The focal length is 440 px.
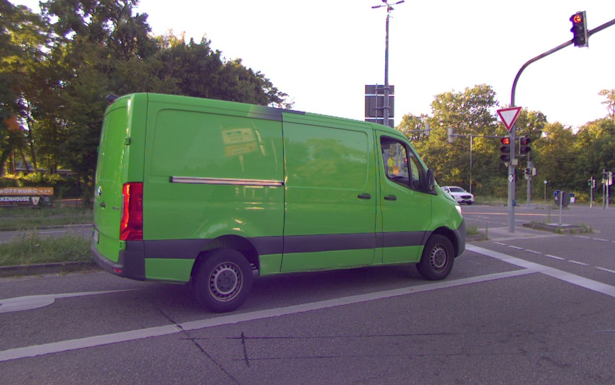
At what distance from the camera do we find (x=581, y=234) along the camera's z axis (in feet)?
44.8

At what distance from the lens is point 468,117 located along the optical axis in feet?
269

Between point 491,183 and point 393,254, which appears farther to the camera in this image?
point 491,183

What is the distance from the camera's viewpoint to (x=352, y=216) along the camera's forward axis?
19.6 ft

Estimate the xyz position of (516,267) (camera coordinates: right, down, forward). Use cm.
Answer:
(363, 125, 803)

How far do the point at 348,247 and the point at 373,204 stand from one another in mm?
710

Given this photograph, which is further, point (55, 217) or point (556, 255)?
point (55, 217)

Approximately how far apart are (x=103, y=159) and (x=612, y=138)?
82534 mm

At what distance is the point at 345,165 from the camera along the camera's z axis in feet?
19.4

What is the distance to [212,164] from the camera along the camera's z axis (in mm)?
4826

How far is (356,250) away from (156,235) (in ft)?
9.07

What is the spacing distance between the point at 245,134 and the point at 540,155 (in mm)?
73257

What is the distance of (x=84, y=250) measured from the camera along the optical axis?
7.15 m

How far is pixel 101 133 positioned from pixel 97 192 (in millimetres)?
669

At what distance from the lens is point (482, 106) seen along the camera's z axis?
3101 inches

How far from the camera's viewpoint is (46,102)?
40.4m

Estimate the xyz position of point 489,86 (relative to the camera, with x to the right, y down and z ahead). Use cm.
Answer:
(3125, -1770, 7817)

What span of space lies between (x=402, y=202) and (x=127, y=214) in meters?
3.96

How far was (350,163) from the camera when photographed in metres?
6.01

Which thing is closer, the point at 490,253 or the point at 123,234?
the point at 123,234

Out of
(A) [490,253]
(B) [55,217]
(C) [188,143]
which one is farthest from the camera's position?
(B) [55,217]

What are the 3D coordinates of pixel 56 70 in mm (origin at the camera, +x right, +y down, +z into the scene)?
(-27168, -12637, 45031)

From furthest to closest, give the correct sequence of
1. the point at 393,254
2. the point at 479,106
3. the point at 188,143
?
the point at 479,106
the point at 393,254
the point at 188,143
